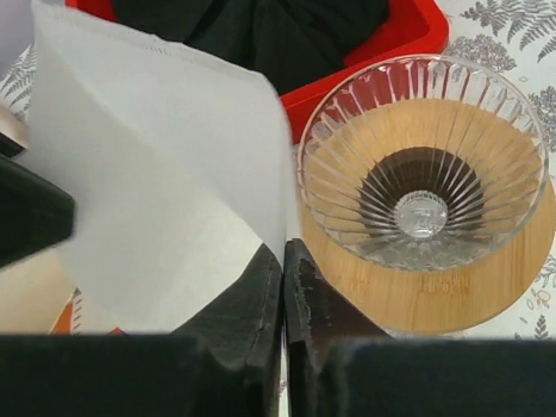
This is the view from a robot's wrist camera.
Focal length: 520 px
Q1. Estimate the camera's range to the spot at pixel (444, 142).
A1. around 25.3 cm

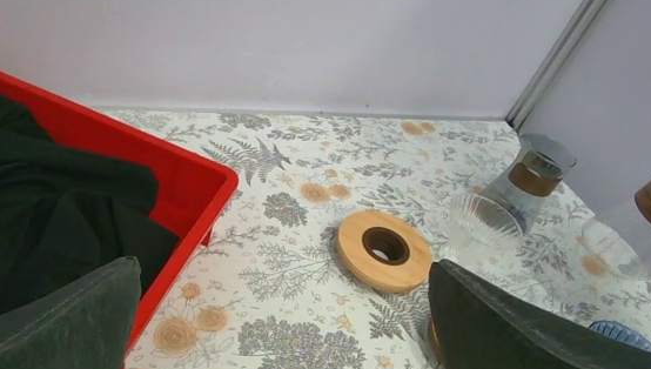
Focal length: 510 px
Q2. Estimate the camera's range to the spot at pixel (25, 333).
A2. around 8.4 cm

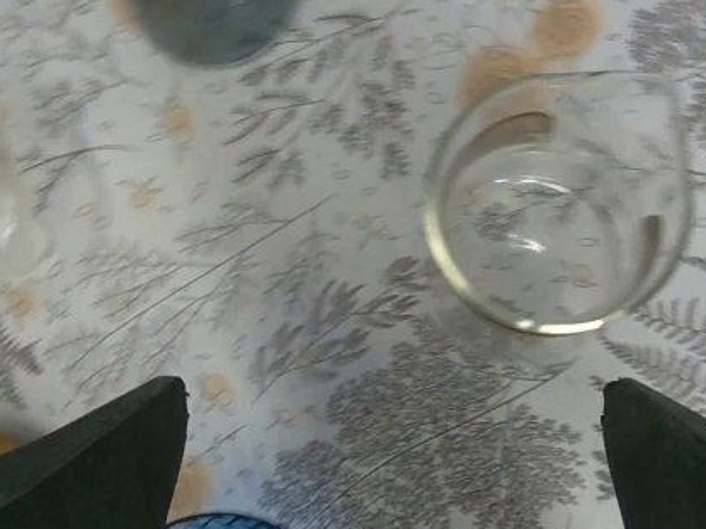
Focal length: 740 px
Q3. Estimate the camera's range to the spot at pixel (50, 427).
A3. around 35.3 cm

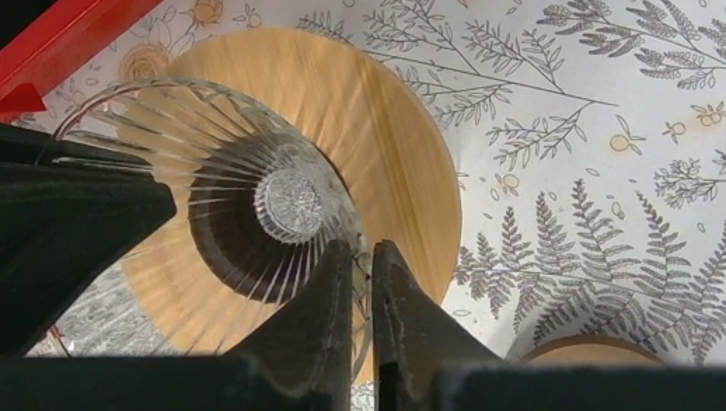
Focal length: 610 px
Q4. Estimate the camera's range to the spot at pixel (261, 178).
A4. around 20.2 cm

